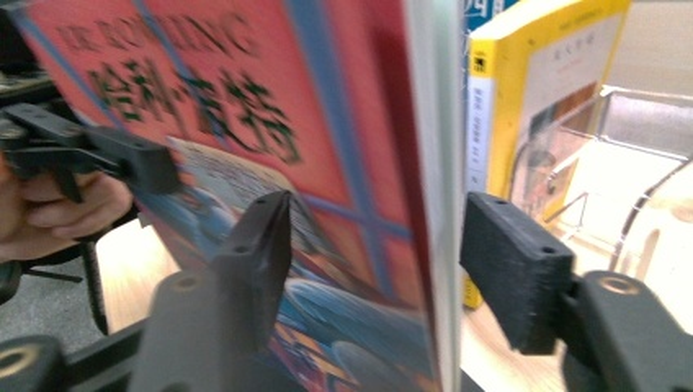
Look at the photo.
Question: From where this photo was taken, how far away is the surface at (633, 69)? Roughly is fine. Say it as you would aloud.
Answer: One thousand three hundred thirteen millimetres

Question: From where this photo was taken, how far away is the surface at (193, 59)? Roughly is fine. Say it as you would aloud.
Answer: One hundred five millimetres

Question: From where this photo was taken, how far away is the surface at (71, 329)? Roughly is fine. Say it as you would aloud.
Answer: One thousand three hundred twenty-six millimetres

